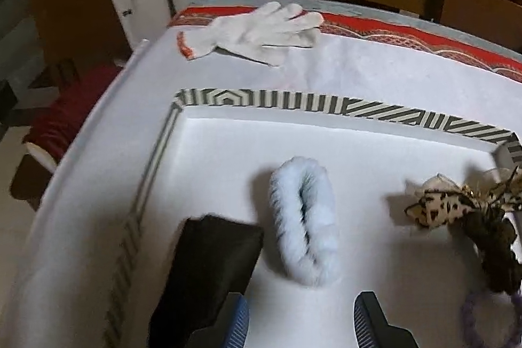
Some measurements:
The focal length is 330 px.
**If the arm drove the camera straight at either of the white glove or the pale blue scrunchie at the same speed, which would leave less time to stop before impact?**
the pale blue scrunchie

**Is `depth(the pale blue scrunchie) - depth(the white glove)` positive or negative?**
negative

